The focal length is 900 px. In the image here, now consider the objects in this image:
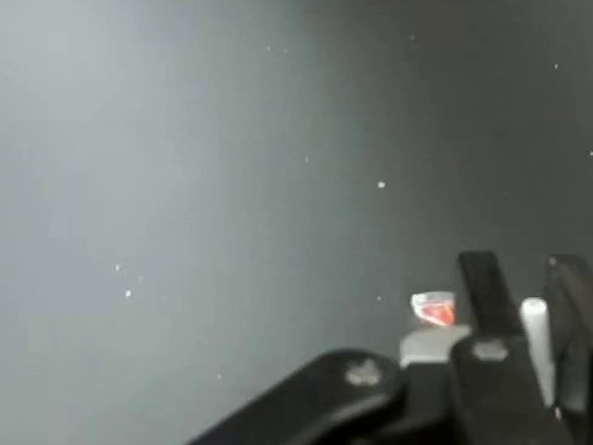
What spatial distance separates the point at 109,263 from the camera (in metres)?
0.40

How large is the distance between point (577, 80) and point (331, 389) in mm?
326

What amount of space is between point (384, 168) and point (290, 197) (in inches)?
1.74

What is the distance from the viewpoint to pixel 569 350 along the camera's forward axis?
0.488 ft

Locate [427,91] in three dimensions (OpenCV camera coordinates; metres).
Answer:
(0.061, -0.061, 0.410)

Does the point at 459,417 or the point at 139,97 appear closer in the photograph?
the point at 459,417

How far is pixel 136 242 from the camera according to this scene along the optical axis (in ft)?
1.32

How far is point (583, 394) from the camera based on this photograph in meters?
0.14

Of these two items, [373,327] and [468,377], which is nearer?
[468,377]

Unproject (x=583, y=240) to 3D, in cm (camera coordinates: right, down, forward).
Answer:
(12.6, 0.8, 38.4)

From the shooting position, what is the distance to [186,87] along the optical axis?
422 millimetres

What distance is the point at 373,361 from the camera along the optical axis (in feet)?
0.40

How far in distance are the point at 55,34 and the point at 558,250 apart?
0.836 feet

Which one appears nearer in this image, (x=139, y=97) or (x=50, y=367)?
(x=50, y=367)

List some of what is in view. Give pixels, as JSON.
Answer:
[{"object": "pen", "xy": [538, 336]}]

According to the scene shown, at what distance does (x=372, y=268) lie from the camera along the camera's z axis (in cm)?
39.0

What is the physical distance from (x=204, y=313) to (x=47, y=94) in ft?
0.43

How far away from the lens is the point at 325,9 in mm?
427
